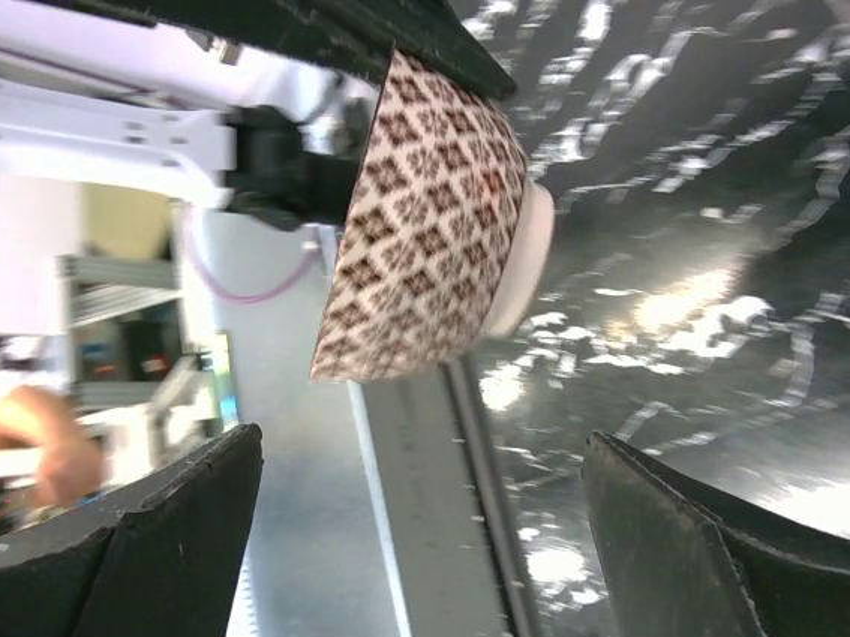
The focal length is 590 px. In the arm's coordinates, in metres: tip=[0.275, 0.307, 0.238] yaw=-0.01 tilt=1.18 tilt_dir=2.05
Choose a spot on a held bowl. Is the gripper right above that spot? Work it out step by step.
Held bowl: pixel (426, 210)
Spot straight below the gripper: (755, 424)
Gap right in the image ≈ 0.003 m
Gap up in the image ≈ 0.059 m
Image right, in the arm's axes = (cos(yaw), sin(yaw)) = (cos(-0.01), sin(-0.01)) = (1.000, -0.010)
Image up, in the arm's axes = (-sin(yaw), cos(yaw)) = (0.010, 1.000)
Move = gap right × image right + gap up × image up = 0.003 × (1.000, -0.010) + 0.059 × (0.010, 1.000) = (0.004, 0.059) m
New position = tip + move = (0.275, 0.307) + (0.004, 0.059) = (0.279, 0.366) m
Distance to move = √(0.004² + 0.059²) = 0.059 m
Lined up (within 0.02 m)? 0.059 ≥ 0.02, so no
